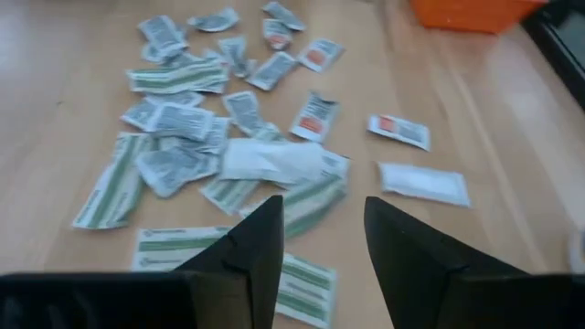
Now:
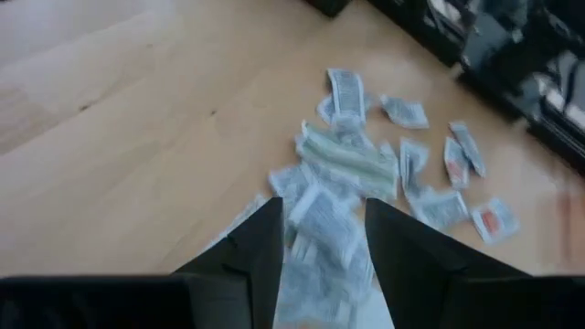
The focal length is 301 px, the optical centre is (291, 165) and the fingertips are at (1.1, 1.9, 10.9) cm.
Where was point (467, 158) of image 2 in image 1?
[284, 24]
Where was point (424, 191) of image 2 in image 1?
[249, 64]
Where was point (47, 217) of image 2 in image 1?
out of view
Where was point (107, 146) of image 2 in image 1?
out of view
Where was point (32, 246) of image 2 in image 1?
out of view
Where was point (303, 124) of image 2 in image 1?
[131, 73]
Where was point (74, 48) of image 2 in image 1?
out of view
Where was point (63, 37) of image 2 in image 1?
out of view
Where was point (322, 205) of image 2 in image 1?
[169, 113]
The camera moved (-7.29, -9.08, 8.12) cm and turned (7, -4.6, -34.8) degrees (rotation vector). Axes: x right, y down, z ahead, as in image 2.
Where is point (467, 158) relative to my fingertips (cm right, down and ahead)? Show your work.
Match in image 1: (284, 24)
Lens distortion: small
Corrected for the turn = (284, 24) rotated by (-7, 4.6, 34.8) degrees = (375, 90)
Shift in x = 375 - 467 = -92 px
Pixels from centre = 375 - 291 = 84 px
Depth = (focal length * move right - pixels from centre * move ahead) / shift = (301 * (-7.29) - 84 * 8.12) / (-92) = (-2194.29 - 682.08) / (-92) = -2876.37 / (-92) = 31.3 cm
Right of the camera ≈ 18.5 cm
Down from the camera ≈ -0.8 cm
Offset = (right, down, depth) - fingertips = (18.5, -0.8, 31.3) - (1.1, 1.9, 10.9) = (17.4, -2.7, 20.4) cm
Is that point where the fingertips would close? no
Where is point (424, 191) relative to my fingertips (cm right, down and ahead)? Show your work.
Match in image 1: (249, 64)
Lens distortion: small
Corrected for the turn = (249, 64) rotated by (-7, 4.6, 34.8) degrees = (325, 103)
Shift in x = 325 - 424 = -99 px
Pixels from centre = 325 - 291 = 34 px
Depth = (focal length * move right - pixels from centre * move ahead) / shift = (301 * (-7.29) - 34 * 8.12) / (-99) = (-2194.29 - 276.08) / (-99) = -2470.37 / (-99) = 25.0 cm
Right of the camera = (x - centre x) * depth / focal length = (424 - 291) * 25.0 / 301 = 11.0 cm
Down from the camera = (y - centre y) * depth / focal length = (191 - 165) * 25.0 / 301 = 2.2 cm
Offset = (right, down, depth) - fingertips = (11.0, 2.2, 25.0) - (1.1, 1.9, 10.9) = (9.9, 0.3, 14.1) cm
Is that point where the fingertips would close? no
